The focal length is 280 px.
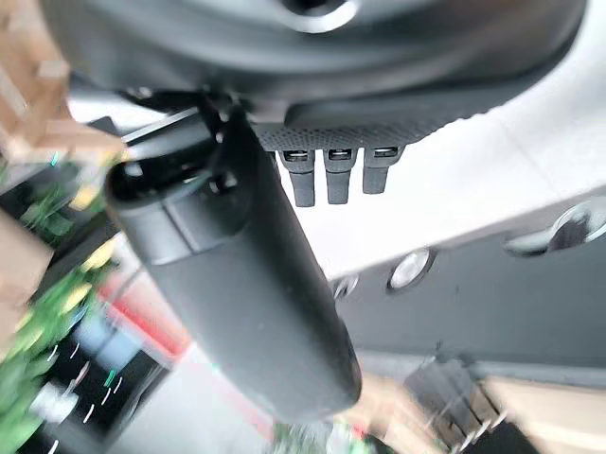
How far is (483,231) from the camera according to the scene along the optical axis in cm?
79.7

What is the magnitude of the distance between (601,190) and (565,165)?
82mm

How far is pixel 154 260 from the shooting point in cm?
6.1

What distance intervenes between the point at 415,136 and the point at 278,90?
4.6 cm

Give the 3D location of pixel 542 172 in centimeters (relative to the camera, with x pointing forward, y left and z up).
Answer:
(62.4, -52.5, 14.3)

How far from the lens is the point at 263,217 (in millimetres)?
67

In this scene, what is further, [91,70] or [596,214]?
[596,214]

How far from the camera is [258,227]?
6.6 cm

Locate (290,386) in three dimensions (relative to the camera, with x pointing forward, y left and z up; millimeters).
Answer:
(88, 4, -46)

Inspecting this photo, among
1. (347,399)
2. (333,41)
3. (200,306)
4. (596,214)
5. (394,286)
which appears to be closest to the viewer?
(333,41)

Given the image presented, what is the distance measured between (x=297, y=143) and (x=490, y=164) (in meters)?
0.74

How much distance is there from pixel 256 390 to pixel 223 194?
6.2cm

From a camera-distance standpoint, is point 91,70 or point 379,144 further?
point 379,144

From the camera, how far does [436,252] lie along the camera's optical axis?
37.45 inches

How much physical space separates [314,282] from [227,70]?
0.06m

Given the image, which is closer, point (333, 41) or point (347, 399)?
point (333, 41)

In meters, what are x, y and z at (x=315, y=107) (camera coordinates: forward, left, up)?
(0.062, -0.003, 0.028)

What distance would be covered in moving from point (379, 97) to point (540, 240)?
76.1 cm

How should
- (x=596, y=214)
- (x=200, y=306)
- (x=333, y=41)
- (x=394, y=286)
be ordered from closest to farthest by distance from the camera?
1. (x=333, y=41)
2. (x=200, y=306)
3. (x=596, y=214)
4. (x=394, y=286)

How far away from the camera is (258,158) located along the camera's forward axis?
2.61 inches

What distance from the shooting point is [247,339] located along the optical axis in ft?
0.25

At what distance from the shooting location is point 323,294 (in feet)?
0.30

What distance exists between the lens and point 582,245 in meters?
0.53
